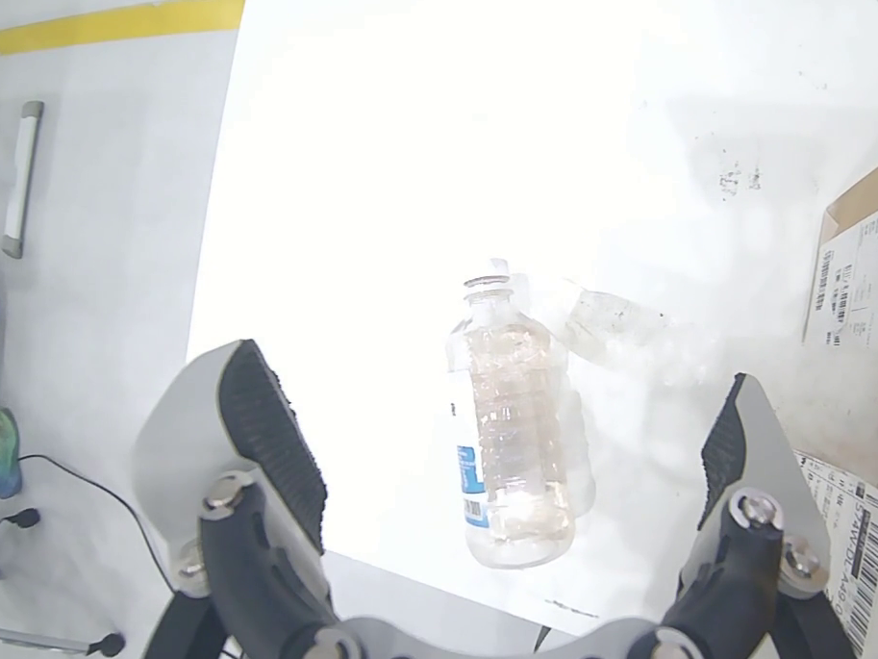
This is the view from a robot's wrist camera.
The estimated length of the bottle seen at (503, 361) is 197 mm.
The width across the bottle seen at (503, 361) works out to 67 mm.
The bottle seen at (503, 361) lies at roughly 275 mm from the camera.
